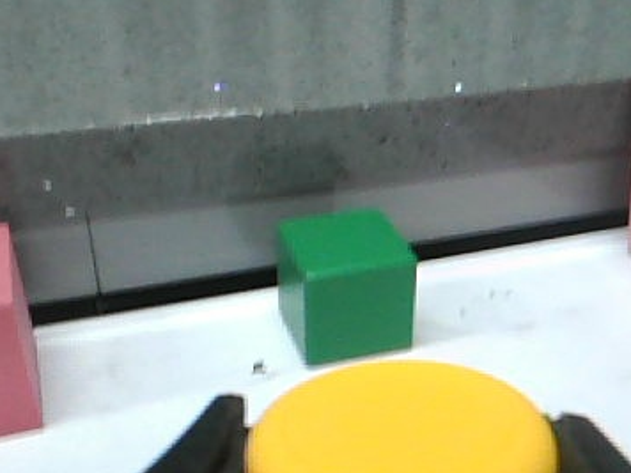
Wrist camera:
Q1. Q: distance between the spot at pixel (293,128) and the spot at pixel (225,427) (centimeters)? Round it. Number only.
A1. 28

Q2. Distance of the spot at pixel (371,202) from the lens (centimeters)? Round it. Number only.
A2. 42

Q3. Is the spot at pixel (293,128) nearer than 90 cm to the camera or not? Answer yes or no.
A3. Yes.

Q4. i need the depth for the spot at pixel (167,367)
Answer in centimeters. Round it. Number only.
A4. 37

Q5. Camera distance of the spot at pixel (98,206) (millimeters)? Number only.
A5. 379

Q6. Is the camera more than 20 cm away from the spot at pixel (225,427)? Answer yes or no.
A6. No.

